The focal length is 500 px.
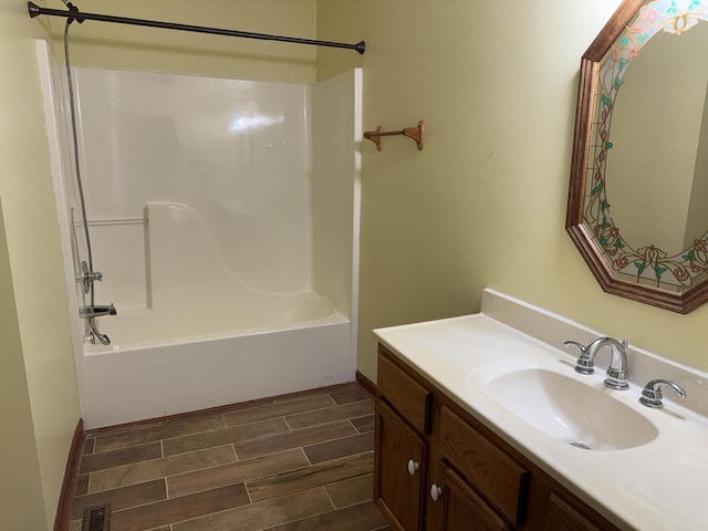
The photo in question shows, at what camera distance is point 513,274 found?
1782mm

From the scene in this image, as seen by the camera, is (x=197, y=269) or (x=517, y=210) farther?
(x=197, y=269)

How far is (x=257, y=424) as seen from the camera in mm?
2633

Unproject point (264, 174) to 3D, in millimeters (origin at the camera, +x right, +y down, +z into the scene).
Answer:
(-600, -614, 3398)

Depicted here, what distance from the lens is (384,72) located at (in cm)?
254

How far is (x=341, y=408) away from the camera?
2801 millimetres

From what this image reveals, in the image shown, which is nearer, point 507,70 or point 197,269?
point 507,70

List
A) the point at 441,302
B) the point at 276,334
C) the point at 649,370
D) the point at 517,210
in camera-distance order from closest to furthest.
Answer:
the point at 649,370, the point at 517,210, the point at 441,302, the point at 276,334

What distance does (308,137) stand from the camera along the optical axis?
346cm

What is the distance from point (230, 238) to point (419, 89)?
5.57ft

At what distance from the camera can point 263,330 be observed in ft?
9.25

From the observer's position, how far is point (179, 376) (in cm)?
266

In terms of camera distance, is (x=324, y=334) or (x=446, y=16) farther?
(x=324, y=334)

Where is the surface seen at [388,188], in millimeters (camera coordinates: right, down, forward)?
(178, -392, 2574)

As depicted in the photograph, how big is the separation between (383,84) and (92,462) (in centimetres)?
227

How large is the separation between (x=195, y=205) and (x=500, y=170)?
2112 mm

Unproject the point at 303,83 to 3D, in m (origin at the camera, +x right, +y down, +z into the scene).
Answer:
(-0.34, -1.24, 3.45)

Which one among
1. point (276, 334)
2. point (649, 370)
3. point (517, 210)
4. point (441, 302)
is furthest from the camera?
point (276, 334)

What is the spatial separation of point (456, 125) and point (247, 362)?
1673 mm

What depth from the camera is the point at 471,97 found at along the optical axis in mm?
1929

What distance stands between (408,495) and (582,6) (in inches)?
61.3

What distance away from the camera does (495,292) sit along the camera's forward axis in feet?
6.08

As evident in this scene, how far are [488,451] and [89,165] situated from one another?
278 centimetres
